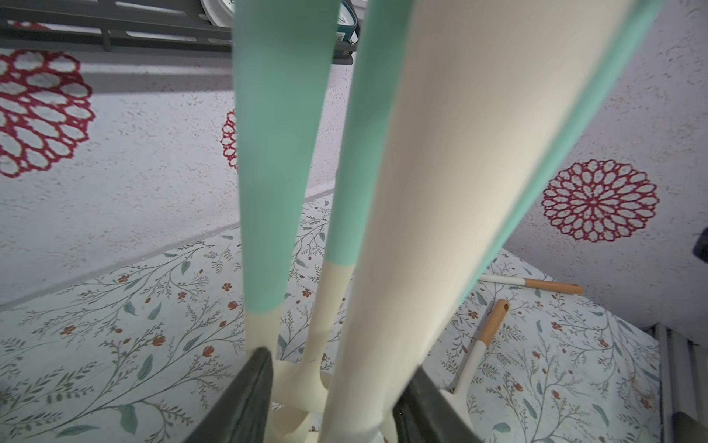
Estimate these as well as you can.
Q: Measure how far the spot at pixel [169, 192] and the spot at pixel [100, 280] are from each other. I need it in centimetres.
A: 17.3 cm
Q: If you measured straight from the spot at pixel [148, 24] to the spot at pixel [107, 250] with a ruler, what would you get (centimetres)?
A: 37.1 cm
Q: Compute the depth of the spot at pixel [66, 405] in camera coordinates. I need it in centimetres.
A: 28.8 cm
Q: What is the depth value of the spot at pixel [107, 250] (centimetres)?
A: 44.2 cm
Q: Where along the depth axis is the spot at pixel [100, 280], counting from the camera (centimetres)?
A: 41.5 cm
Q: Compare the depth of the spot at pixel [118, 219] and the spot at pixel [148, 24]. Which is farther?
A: the spot at pixel [118, 219]
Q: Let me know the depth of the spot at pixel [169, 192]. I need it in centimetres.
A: 46.8 cm
